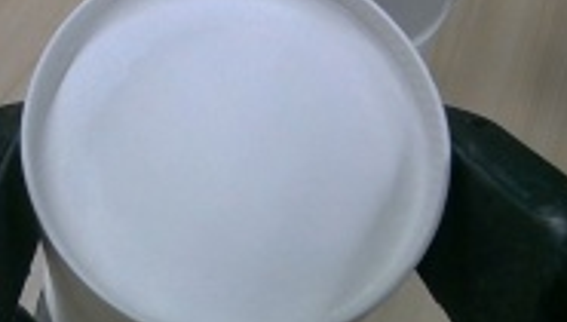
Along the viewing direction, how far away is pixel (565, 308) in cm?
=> about 7.8 centimeters
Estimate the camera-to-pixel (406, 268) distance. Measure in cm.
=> about 8.2 centimeters
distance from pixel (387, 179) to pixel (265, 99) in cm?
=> about 1.9 centimeters
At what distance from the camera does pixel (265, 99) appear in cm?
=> about 8.9 centimeters
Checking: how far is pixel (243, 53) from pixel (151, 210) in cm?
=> about 2.5 centimeters
